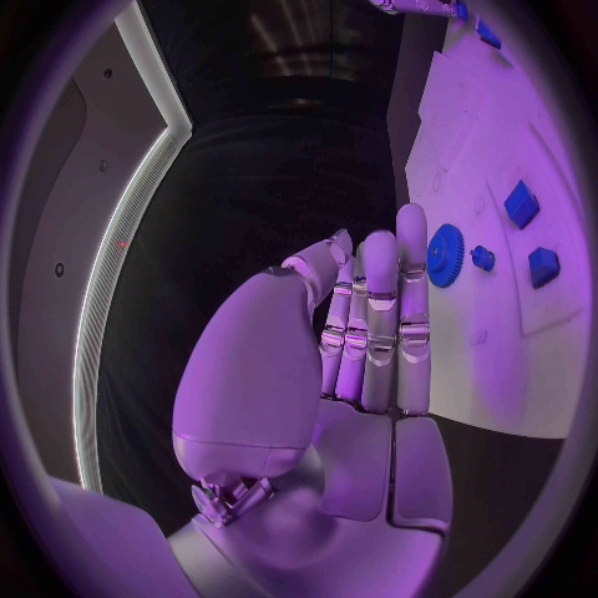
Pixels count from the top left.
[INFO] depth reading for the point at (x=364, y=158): 80.2 cm
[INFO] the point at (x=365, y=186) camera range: 75.8 cm
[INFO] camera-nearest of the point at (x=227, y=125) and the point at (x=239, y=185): The point at (x=239, y=185)
